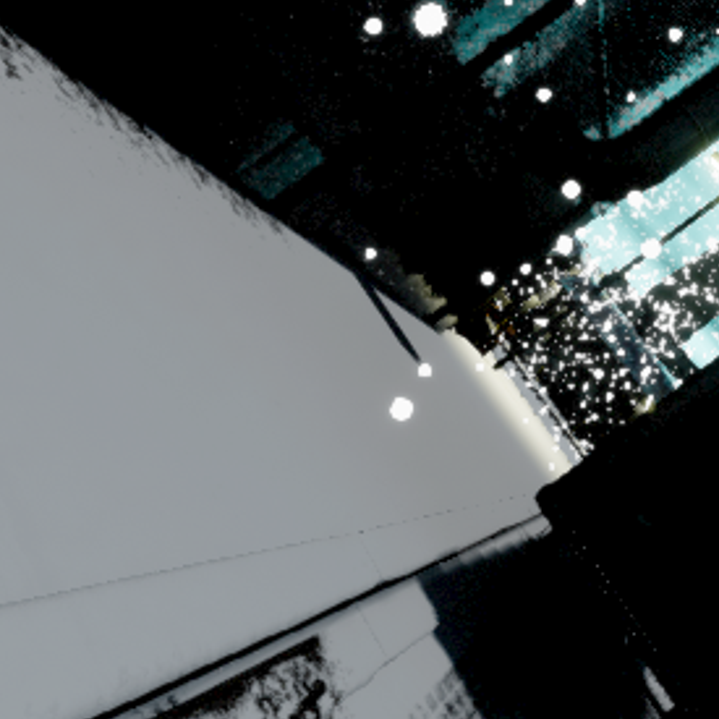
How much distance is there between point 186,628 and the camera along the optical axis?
3.31 metres

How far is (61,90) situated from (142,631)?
4424 mm

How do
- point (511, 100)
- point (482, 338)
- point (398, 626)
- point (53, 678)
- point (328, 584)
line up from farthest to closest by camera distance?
point (482, 338), point (511, 100), point (398, 626), point (328, 584), point (53, 678)

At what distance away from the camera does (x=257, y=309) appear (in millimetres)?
6967

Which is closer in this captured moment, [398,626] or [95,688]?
[95,688]

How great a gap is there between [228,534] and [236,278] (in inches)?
130

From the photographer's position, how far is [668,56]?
1304cm

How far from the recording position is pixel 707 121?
11603mm

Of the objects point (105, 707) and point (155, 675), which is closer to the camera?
point (105, 707)

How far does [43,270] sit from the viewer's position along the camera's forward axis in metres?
4.19

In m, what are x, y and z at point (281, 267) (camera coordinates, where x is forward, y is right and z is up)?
(8.75, -0.74, 0.98)

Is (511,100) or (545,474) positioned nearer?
(511,100)

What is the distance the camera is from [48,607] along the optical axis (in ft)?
9.17

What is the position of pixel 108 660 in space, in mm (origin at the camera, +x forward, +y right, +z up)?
(2851, -711, -867)

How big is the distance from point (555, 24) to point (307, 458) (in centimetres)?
689

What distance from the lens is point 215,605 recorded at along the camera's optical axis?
3570 millimetres

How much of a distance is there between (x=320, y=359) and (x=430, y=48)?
4.03m

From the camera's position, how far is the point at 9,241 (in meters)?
4.09

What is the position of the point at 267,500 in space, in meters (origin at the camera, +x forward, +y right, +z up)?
(4.74, -0.44, -0.71)

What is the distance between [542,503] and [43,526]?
14.0 feet

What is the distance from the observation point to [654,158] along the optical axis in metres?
11.8

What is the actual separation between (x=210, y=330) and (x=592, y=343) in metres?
61.4

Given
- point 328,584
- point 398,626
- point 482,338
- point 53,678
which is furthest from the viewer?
point 482,338
